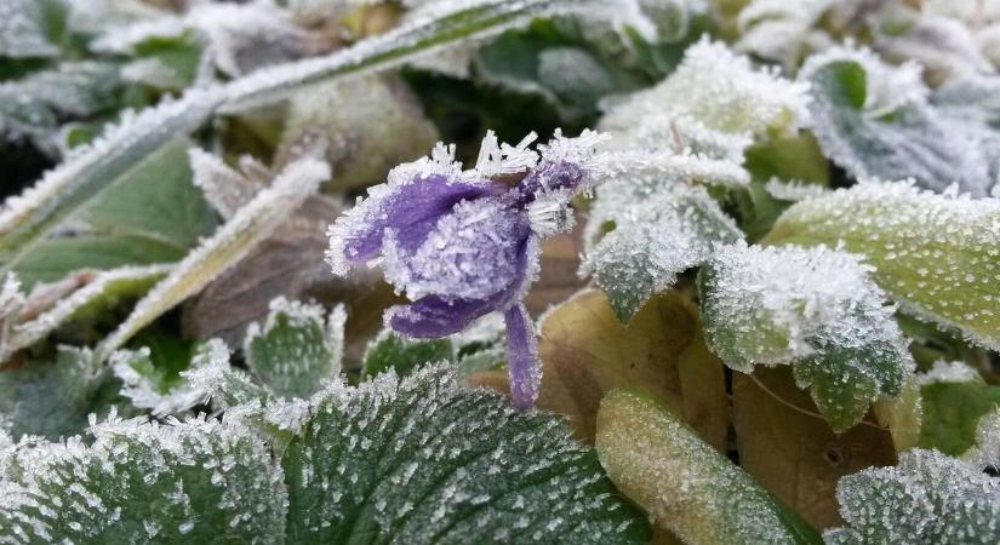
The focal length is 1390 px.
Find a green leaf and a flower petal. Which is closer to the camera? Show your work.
Green leaf: at (223, 248), depth ≈ 12.3 cm
Flower petal: at (398, 216), depth ≈ 9.7 cm
Comparison: 9.7 < 12.3
Closer: flower petal
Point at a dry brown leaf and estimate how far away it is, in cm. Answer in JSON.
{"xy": [627, 362], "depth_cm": 11.1}
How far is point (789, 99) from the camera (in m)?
0.122
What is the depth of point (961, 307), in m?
0.105
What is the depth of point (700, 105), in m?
0.127
